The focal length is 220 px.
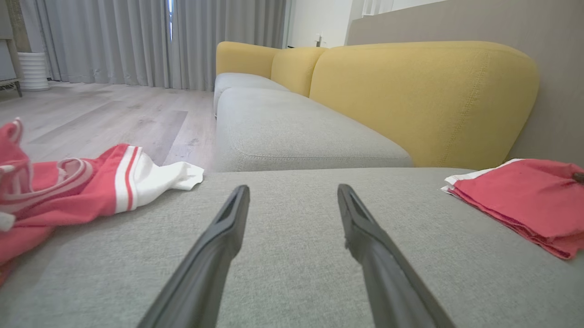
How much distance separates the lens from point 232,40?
10.009 feet

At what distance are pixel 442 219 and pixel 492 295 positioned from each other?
10.4 centimetres

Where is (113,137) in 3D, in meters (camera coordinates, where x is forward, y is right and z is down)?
(1.306, -1.069, -0.222)

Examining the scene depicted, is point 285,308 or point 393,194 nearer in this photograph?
point 285,308

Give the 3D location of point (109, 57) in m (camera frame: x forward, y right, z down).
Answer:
(2.699, -2.302, -1.478)

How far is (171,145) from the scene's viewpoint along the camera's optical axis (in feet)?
4.296

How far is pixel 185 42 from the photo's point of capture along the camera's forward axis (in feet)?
9.526

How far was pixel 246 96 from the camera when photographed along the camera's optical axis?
1.027 metres

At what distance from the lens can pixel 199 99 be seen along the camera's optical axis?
2607 millimetres

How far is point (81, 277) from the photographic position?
14.6cm

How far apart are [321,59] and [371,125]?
0.730 metres

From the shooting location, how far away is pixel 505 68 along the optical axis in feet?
1.803

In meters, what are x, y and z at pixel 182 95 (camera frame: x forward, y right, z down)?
(2.670, -1.327, -0.949)

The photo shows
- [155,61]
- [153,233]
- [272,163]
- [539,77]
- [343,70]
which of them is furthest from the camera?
[155,61]

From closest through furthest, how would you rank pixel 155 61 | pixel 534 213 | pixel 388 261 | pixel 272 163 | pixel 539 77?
pixel 388 261 → pixel 534 213 → pixel 272 163 → pixel 539 77 → pixel 155 61

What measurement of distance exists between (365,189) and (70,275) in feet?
1.026

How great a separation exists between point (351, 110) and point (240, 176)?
87.2cm

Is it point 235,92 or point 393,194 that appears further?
point 235,92

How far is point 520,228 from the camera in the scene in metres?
0.266

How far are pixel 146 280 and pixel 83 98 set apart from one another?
9.071ft

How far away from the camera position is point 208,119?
6.282ft

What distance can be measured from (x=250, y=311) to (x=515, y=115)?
0.862 meters

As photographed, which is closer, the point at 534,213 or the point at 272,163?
the point at 534,213
